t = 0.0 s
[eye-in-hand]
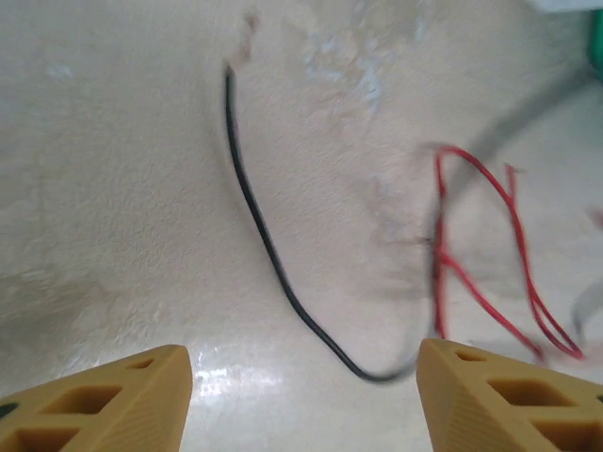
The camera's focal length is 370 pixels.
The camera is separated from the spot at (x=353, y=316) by 16.6cm.
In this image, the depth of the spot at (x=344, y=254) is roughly 16.0cm.
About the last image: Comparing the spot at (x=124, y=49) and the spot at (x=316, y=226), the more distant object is the spot at (x=316, y=226).
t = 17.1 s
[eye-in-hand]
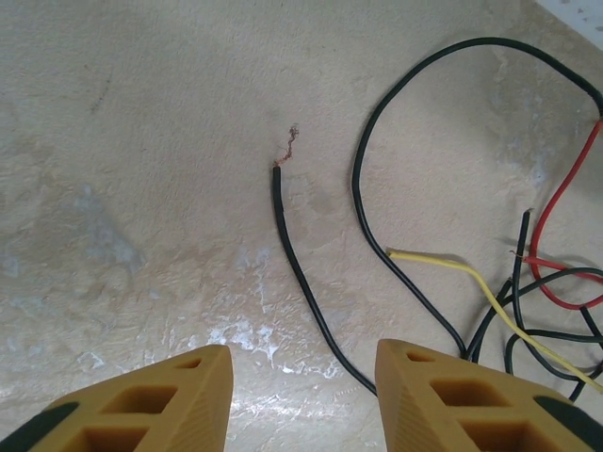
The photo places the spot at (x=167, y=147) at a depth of 13.7cm.
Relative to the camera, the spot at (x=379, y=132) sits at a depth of 17.1cm.
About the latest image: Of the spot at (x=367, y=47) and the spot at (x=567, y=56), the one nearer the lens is the spot at (x=367, y=47).
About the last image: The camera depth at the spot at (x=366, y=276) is 17.1cm.
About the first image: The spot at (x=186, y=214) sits 12.3cm from the camera.
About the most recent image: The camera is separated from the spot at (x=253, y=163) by 14.9cm.
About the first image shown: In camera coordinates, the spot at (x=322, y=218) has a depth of 15.3cm.
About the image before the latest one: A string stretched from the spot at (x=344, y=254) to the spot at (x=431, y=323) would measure 7.5cm.
